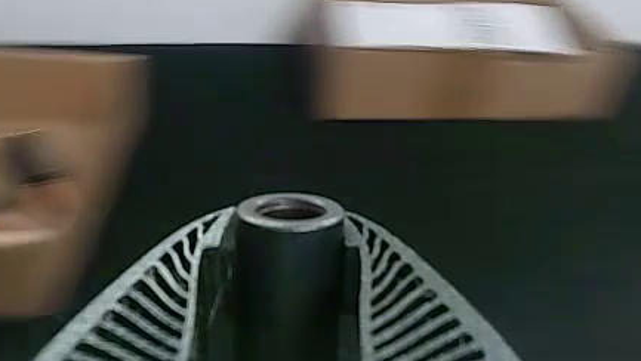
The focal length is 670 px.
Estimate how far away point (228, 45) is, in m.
0.510
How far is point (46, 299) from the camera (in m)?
0.286
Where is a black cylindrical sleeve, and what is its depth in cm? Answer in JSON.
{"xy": [289, 317], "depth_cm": 12.0}
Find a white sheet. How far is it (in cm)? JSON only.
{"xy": [453, 24], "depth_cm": 46.2}
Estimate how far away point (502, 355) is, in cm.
9.1
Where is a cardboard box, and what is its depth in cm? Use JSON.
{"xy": [461, 83], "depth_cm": 41.6}
